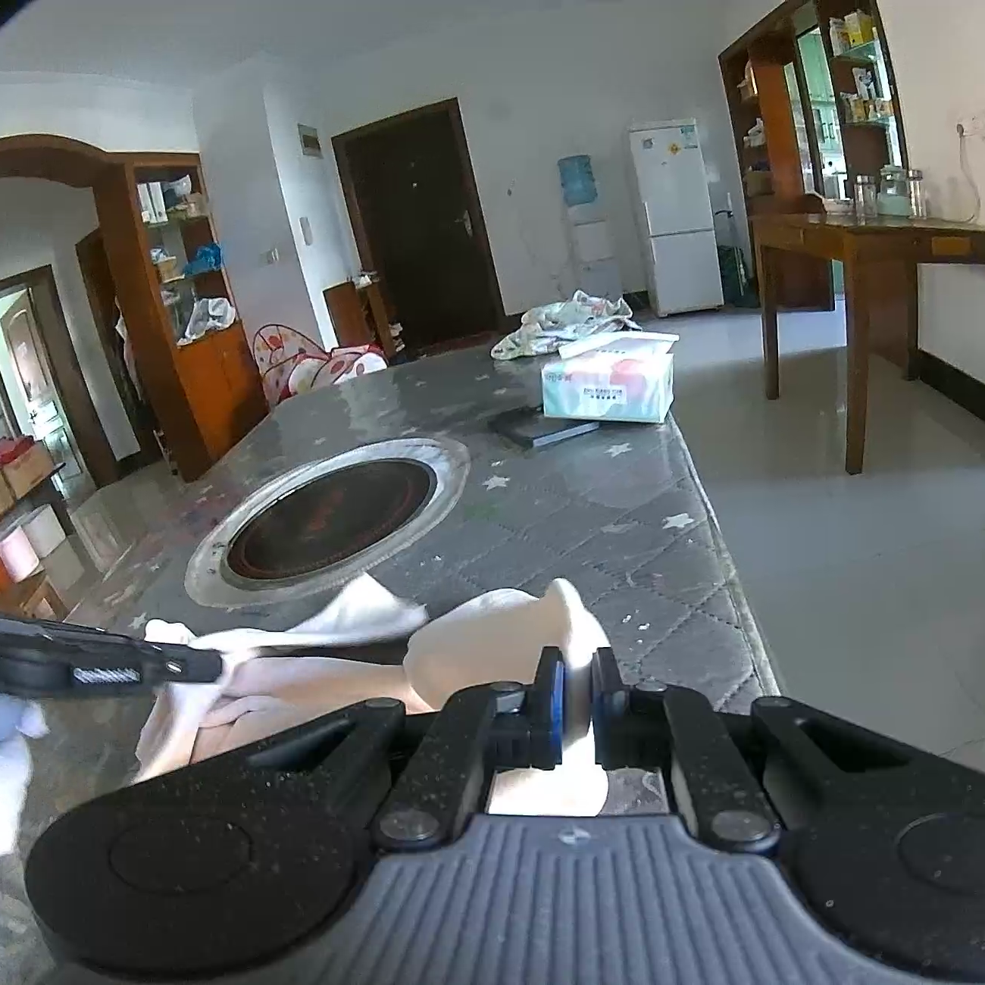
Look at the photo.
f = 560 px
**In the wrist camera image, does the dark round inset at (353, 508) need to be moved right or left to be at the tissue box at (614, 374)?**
right

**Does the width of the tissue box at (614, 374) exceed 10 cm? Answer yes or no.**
no

